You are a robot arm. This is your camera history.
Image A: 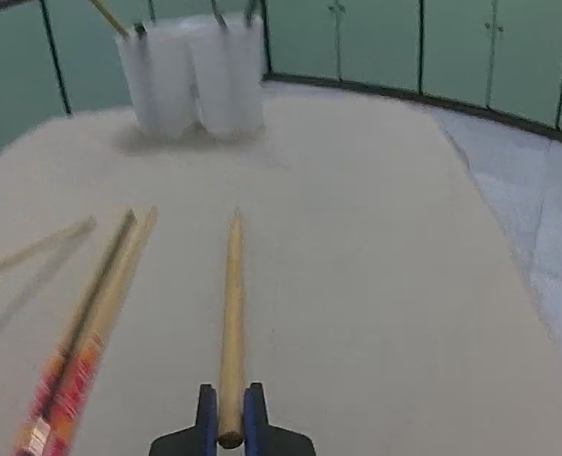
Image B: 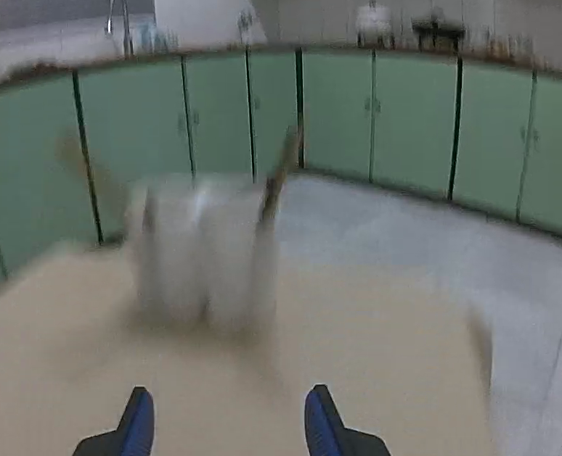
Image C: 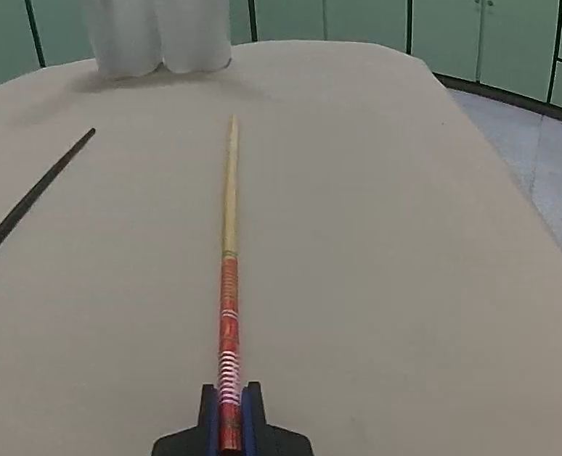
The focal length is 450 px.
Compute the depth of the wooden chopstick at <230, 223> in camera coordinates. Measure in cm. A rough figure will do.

20

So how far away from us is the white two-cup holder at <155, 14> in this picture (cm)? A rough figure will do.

40

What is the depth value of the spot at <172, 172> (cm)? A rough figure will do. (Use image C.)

25

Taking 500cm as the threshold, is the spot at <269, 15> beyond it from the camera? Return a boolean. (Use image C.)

false

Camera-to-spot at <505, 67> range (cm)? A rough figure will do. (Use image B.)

178

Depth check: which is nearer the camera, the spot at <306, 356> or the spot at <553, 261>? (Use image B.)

spot at <306, 356>

